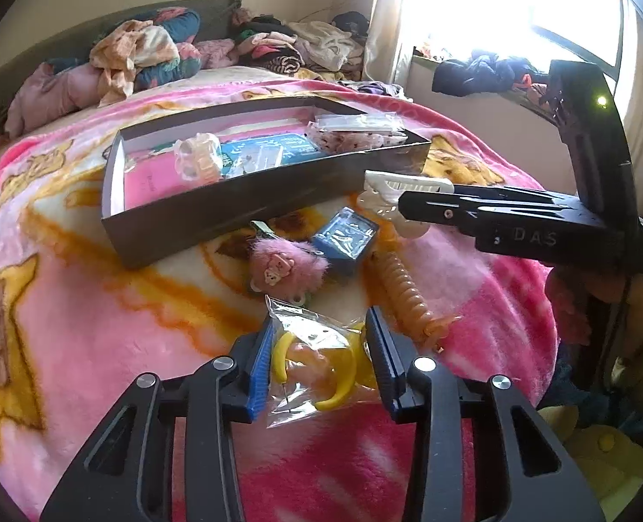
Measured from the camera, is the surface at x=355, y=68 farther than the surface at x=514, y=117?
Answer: yes
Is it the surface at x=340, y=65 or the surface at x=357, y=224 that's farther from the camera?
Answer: the surface at x=340, y=65
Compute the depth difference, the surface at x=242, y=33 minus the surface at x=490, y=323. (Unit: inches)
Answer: ~40.7 inches
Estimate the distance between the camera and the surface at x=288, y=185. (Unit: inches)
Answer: ~6.7 inches
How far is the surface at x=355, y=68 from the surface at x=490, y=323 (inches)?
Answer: ~75.4 inches
